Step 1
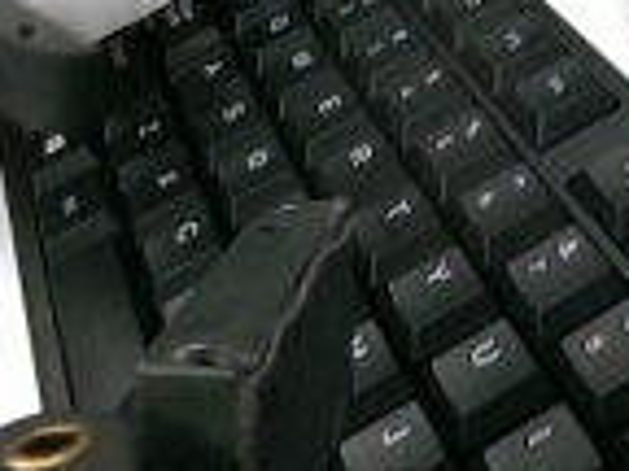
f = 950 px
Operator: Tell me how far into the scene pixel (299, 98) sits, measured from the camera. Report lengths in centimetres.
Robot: 21.0
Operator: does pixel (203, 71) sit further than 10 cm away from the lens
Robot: Yes.
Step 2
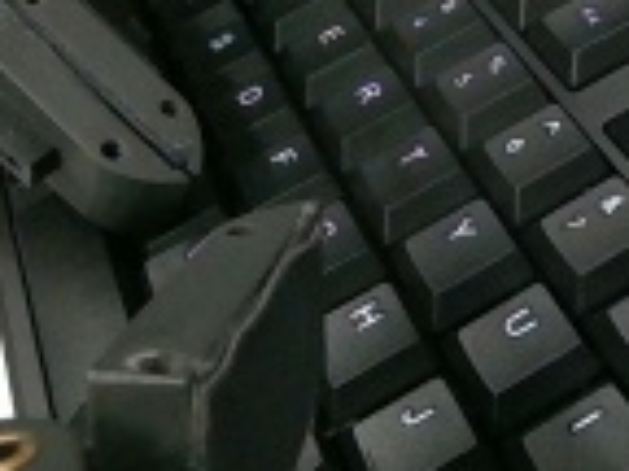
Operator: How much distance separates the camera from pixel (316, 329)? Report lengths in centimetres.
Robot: 9.2
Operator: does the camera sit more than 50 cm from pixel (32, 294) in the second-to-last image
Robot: No.
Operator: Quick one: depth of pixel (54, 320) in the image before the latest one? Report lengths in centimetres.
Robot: 20.2
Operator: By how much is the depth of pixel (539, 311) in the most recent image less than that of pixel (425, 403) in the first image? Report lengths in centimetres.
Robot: 2.3
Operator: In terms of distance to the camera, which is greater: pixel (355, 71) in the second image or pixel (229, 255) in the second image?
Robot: pixel (355, 71) in the second image
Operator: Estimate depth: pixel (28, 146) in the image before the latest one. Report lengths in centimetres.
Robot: 24.0
